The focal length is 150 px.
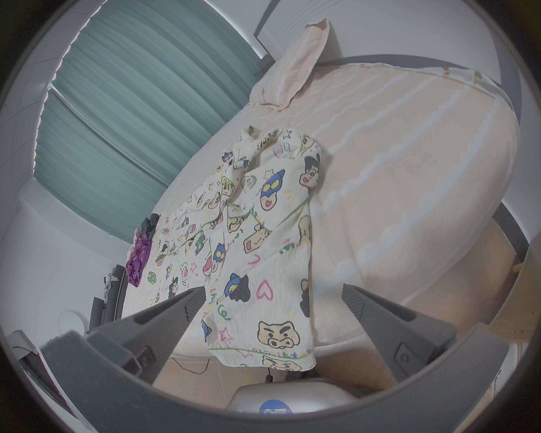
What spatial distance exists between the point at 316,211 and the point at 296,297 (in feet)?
0.322

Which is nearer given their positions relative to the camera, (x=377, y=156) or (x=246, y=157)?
(x=377, y=156)

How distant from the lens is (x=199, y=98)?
43.48 inches

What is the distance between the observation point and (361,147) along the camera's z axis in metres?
0.173

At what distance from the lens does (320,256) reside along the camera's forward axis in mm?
141

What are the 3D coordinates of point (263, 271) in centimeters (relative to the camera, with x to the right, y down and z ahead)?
(-0.7, 5.9, 15.2)

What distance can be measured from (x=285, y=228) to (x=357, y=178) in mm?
107

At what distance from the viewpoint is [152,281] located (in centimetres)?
37.3

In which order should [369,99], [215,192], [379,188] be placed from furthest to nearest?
1. [215,192]
2. [369,99]
3. [379,188]

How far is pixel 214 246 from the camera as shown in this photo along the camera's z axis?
25.3cm

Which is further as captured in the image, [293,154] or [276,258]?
[293,154]

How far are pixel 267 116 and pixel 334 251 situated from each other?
1.735 feet

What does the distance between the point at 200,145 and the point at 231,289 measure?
1.698m

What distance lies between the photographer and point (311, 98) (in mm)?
357

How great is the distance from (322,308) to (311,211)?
0.349 feet

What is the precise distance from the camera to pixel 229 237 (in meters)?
0.238

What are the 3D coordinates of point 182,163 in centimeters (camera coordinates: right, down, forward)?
(-103.2, -62.0, 149.2)

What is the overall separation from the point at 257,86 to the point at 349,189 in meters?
0.972

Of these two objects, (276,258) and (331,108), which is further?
(331,108)

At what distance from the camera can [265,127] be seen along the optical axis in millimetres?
414

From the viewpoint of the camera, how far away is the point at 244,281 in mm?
160

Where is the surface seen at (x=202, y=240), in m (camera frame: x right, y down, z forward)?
(-0.140, 0.048, 0.282)

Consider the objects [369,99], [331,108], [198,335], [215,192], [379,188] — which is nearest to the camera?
[379,188]
